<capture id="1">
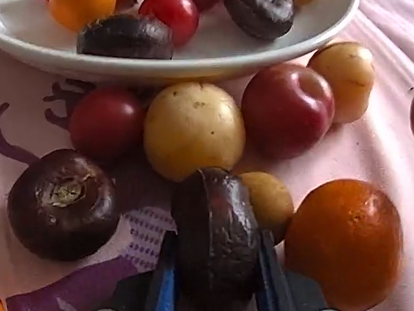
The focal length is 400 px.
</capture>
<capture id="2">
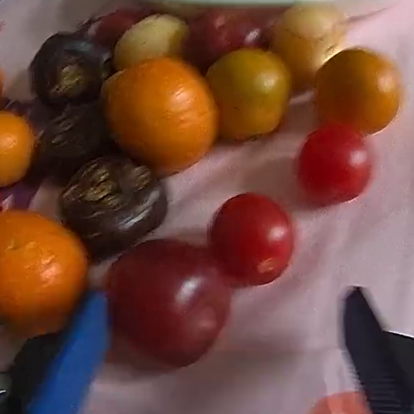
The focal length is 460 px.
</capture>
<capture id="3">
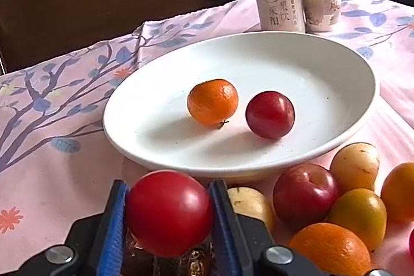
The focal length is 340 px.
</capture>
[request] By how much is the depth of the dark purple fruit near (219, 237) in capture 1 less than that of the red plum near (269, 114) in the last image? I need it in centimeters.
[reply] 14.7 cm
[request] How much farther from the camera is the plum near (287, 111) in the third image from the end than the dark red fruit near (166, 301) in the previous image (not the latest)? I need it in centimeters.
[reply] 3.6 cm
